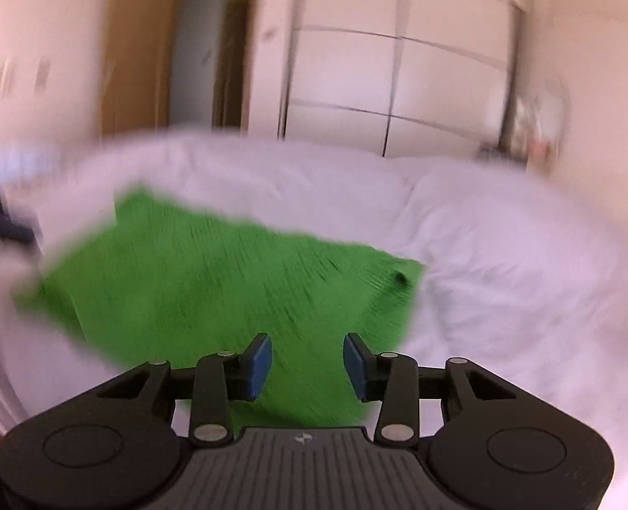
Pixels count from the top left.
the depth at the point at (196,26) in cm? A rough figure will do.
274 centimeters
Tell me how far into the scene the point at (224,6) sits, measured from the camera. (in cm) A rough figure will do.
263 centimeters
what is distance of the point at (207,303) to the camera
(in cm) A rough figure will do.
24 centimeters
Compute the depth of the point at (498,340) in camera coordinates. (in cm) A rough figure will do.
27 centimeters
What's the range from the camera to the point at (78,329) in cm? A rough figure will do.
20 centimeters
